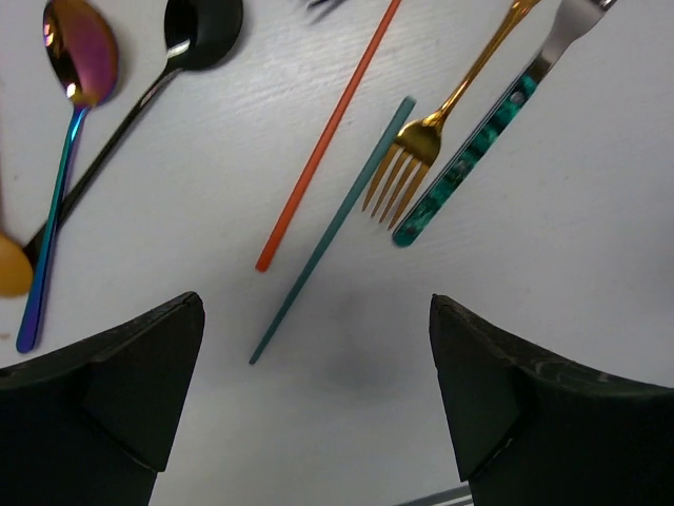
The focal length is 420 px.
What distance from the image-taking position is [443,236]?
0.254 meters

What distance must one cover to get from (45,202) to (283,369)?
0.176 m

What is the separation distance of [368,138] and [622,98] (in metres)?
0.150

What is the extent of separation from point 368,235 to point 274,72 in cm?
10.7

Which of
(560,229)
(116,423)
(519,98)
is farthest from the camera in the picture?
(560,229)

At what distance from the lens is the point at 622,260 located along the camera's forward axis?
0.856 ft

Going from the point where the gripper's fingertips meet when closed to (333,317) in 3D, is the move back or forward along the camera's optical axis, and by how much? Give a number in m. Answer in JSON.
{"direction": "forward", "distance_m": 0.115}

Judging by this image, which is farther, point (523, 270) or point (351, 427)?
point (351, 427)

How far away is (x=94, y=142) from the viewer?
0.234 meters

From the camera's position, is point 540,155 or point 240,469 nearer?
point 540,155

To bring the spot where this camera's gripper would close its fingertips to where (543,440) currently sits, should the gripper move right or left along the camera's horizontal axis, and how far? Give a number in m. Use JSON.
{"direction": "right", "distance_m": 0.041}

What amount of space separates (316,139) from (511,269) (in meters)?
0.145

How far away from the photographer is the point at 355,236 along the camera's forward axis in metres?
0.252

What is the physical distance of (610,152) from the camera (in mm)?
244

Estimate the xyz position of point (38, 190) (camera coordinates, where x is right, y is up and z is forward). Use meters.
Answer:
(-0.170, 0.039, 0.239)

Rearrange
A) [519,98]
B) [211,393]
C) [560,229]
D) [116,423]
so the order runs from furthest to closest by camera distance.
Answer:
[211,393] > [560,229] > [519,98] > [116,423]

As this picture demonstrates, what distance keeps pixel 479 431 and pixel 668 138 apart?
247 mm

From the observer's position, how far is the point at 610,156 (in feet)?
0.803

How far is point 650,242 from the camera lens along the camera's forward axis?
25.9cm

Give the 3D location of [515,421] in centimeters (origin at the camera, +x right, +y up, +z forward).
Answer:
(3.6, -3.1, 7.8)

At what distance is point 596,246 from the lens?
0.847ft

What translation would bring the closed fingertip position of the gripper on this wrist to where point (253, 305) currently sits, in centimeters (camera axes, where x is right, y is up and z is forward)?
(-4.2, -1.4, 11.1)

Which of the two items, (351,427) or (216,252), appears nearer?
(216,252)

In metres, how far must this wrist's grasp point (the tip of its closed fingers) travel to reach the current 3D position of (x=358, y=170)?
0.117

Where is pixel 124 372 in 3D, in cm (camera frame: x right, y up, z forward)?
(-4.7, -2.6, 9.4)

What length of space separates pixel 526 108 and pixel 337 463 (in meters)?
0.262

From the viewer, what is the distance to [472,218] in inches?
9.90
